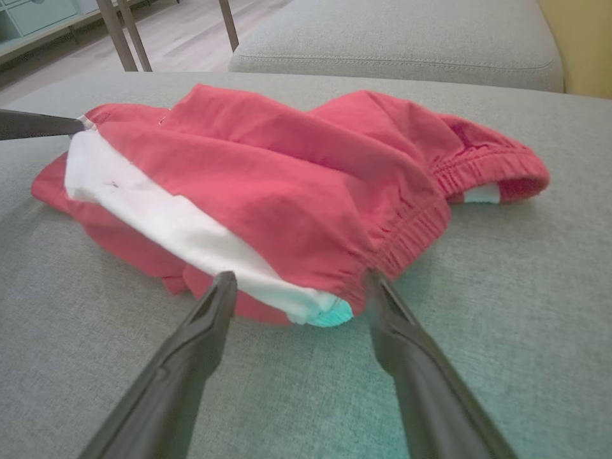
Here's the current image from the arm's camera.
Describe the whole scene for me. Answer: A red garment with a white stripe and gathered elastic edges lies crumpled on a grey fabric-like surface, with two dark gripper fingers in front of it. Another dark pointed tool tip comes in from the left and touches the garment. Behind are a light grey cushion, some thin legs and a pale wood floor.
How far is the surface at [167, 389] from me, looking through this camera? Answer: Judging by eye, the surface at [167, 389] is 62 millimeters from the camera.
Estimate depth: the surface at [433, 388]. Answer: Judging by eye, the surface at [433, 388] is 64 millimeters from the camera.
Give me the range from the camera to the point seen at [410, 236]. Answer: The depth of the point seen at [410, 236] is 130 millimeters.
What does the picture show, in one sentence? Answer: A wrist camera view of a crumpled red and white garment on a grey surface, with dark gripper fingers near its elastic edge.
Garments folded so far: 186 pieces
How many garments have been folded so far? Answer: 186 pieces
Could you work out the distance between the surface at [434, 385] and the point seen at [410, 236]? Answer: In the real scene, the surface at [434, 385] and the point seen at [410, 236] are separated by 74 millimeters, point to point.
